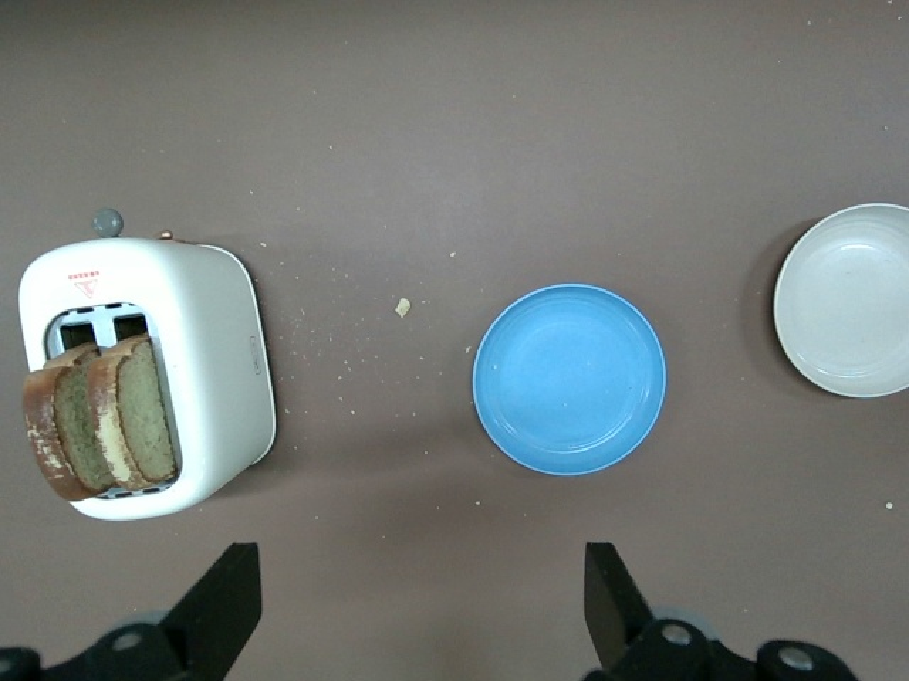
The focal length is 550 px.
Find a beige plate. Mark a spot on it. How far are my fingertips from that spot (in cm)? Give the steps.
Where the fingertips would meet: at (424, 554), depth ~ 16.4 cm
Beige plate: at (850, 300), depth ~ 57.0 cm
Forward = object depth - fingertip depth = 57.0 - 16.4 = 40.6 cm
Right of the fingertips ~ 41.9 cm
Down from the fingertips ~ -11.1 cm
Distance = sqrt(forward**2 + right**2 + down**2) = sqrt(40.6**2 + 41.9**2 + (-11.1)**2) = 59.4 cm
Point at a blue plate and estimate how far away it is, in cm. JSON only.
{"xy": [568, 378], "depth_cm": 57.9}
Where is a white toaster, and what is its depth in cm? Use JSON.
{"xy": [212, 369], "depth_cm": 44.4}
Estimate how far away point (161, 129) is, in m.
0.554
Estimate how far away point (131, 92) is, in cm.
55.0
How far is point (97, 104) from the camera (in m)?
0.551
